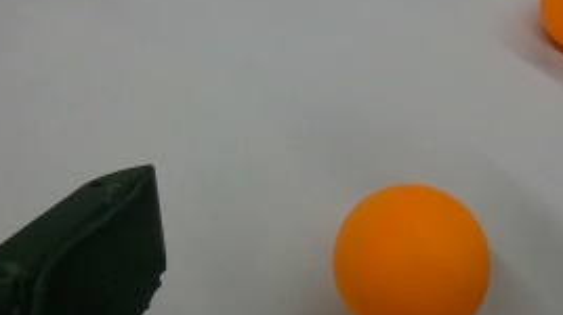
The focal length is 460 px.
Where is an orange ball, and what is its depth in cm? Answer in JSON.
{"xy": [410, 259], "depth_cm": 10.2}
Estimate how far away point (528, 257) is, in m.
0.14
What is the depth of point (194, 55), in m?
0.19
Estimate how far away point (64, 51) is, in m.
0.19
